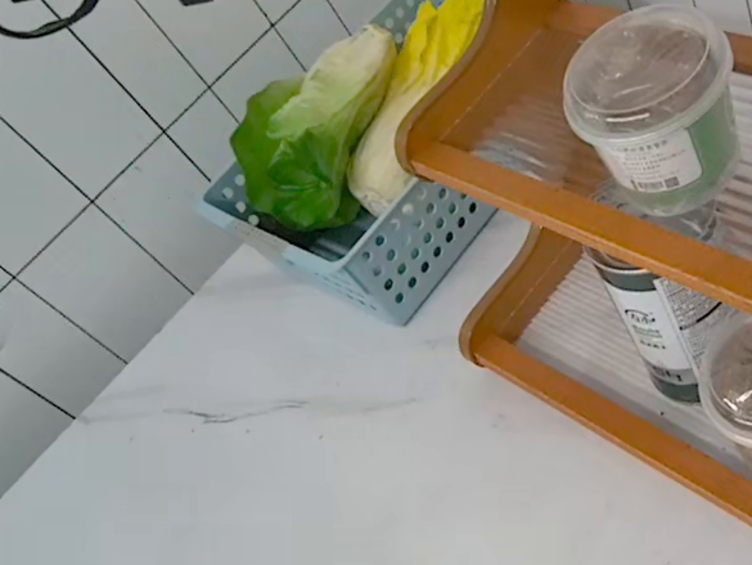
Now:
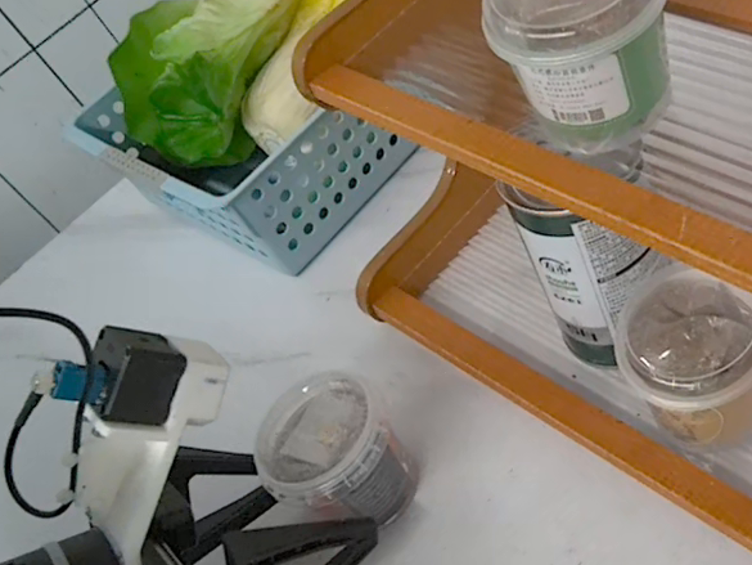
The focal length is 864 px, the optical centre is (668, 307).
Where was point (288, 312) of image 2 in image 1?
[399, 360]
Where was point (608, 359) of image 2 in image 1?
[693, 397]
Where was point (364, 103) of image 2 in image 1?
[459, 177]
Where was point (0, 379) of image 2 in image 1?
[152, 431]
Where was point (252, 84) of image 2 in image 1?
[356, 151]
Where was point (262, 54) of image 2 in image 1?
[363, 122]
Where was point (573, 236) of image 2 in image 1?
[655, 289]
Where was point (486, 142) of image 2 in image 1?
[570, 209]
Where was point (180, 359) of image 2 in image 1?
moved
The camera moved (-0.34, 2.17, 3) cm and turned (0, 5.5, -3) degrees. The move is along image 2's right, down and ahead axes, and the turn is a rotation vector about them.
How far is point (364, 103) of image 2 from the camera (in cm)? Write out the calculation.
Match in image 1: (459, 177)
Lens distortion: small, but non-square pixels can throw off triangulation
Depth ≈ 44.1 cm
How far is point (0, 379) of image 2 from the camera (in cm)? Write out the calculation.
Match in image 1: (152, 431)
Lens distortion: small, but non-square pixels can throw off triangulation
Depth ≈ 61.5 cm
